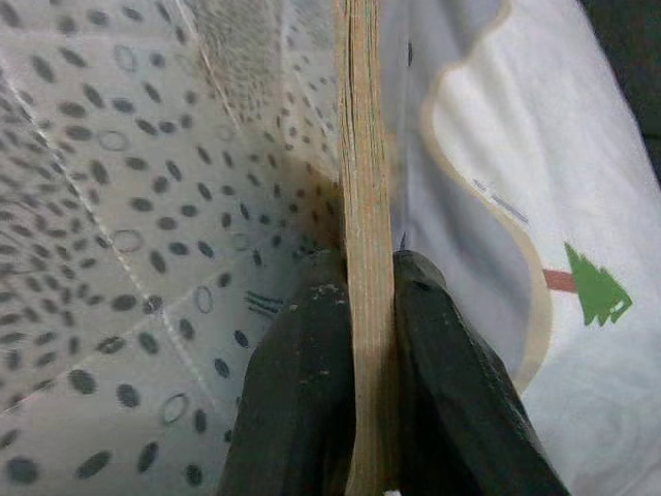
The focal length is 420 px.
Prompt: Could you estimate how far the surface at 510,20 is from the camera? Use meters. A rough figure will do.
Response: around 0.25 meters

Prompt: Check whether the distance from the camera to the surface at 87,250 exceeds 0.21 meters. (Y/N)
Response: N

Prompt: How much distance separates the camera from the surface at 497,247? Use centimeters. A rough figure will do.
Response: around 21 centimeters

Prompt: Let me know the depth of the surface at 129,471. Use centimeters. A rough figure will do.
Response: around 11 centimeters

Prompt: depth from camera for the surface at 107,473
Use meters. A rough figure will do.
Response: around 0.10 meters

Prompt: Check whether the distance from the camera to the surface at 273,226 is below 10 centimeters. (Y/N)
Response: N

